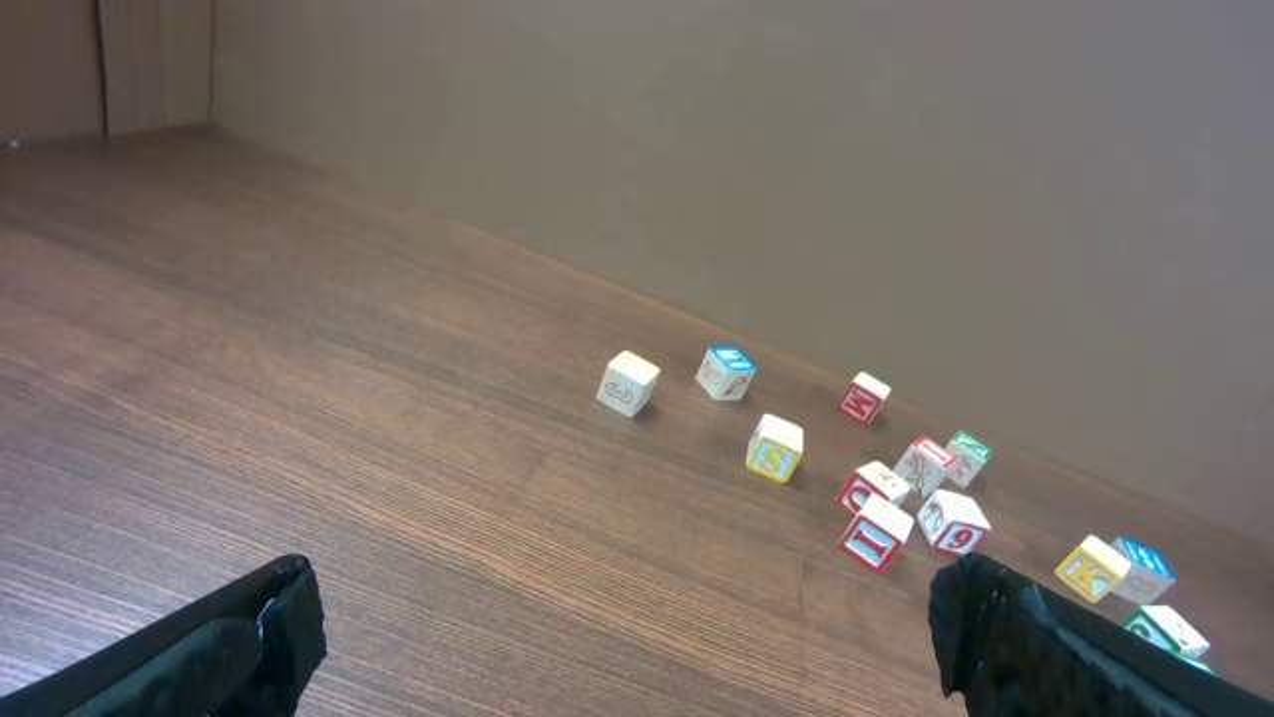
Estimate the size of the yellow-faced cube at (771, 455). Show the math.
Real span ~ 3.9 cm
Endpoints: (762, 475), (788, 423)
Span in pixels = sqrt((788 - 762)**2 + (475 - 423)**2) = 58 px
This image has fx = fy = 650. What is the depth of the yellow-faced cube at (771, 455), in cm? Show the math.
Distance = focal length * real span / span in pixels = 650 * 3.9 / 58 = 43.7 cm
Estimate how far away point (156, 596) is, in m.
0.24
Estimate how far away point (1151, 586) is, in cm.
44.9
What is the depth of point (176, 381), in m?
0.34
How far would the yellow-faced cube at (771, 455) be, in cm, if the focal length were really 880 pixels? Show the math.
Distance = focal length * real span / span in pixels = 880 * 3.9 / 58 = 59.2 cm
